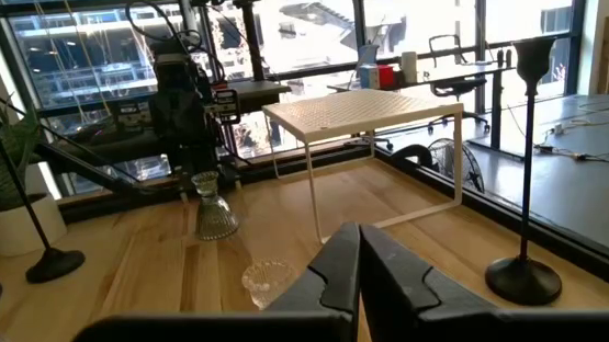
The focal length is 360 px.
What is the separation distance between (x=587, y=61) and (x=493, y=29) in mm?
1540

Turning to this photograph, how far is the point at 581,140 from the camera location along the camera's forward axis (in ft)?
10.04

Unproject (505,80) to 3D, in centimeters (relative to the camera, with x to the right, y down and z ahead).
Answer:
(192.3, -86.8, 326.5)

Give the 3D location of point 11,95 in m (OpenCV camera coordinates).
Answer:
(-2.292, -0.589, 2.946)

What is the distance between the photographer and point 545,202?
218.7 cm

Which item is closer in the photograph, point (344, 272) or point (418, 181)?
point (344, 272)

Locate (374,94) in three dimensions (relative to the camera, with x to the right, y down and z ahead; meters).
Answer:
(0.130, -0.140, 0.646)

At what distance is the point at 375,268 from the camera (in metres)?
0.08

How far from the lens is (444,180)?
0.58 meters

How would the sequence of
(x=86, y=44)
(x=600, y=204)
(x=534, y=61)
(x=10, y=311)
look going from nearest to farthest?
1. (x=534, y=61)
2. (x=10, y=311)
3. (x=600, y=204)
4. (x=86, y=44)

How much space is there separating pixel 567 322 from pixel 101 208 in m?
0.79

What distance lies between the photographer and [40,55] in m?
3.12

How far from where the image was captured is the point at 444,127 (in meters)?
3.56

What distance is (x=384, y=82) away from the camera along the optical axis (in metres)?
2.41

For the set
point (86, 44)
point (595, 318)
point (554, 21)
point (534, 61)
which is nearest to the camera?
point (595, 318)

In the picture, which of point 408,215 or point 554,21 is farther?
point 554,21

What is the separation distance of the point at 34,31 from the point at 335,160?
11.151 feet

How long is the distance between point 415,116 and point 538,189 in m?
2.43

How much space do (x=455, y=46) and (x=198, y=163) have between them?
393.5 centimetres

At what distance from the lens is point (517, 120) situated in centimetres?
334.0

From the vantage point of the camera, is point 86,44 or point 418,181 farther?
point 86,44

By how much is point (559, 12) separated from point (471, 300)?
5530mm

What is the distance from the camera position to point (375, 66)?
94.71 inches
